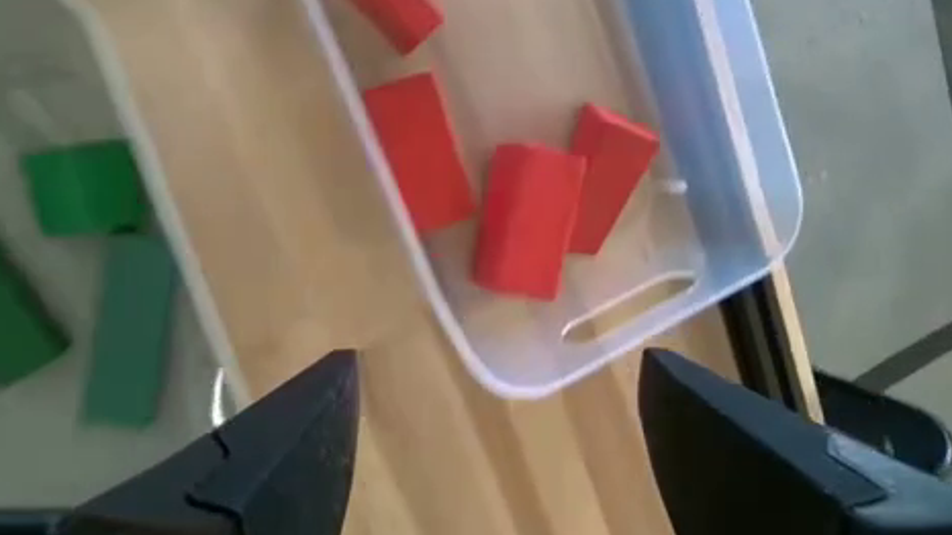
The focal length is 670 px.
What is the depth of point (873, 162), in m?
1.485
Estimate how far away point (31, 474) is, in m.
0.254
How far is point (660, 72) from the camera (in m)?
0.302
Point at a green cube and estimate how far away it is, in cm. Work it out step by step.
Location: (84, 176)
Endpoints: (31, 198), (142, 181)
Span in pixels = sqrt((142 - 31)**2 + (198 - 181)**2) = 112 px
True span ~ 3.8 cm
Depth = focal length * true span / span in pixels = 670 * 3.8 / 112 = 22.7 cm
